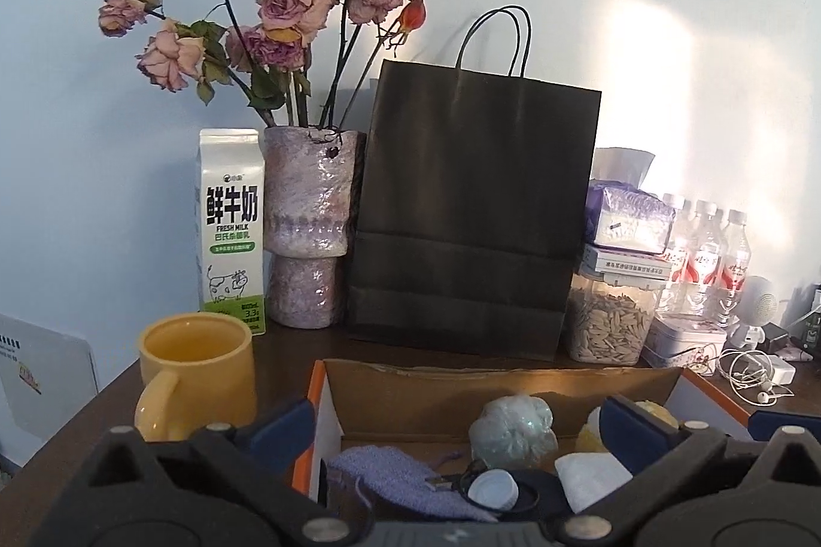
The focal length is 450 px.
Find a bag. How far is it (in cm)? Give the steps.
Position in the image: (468, 234)
Edges: (365, 162), (585, 193)
Span in the image = √((585 − 365)² + (193 − 162)²) = 222 px
True span ≈ 25.0 cm
Distance from the camera = focal length × true span ÷ span in the image = 450 × 25.0 ÷ 222 = 50.7 cm
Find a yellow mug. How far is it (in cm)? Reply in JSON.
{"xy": [183, 401], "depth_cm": 26.3}
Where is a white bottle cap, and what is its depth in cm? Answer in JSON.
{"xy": [495, 488], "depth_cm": 23.6}
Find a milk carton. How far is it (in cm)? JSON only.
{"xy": [229, 191], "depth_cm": 41.8}
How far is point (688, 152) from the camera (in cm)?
58.6
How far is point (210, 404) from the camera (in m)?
0.280
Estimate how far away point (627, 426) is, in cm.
11.6
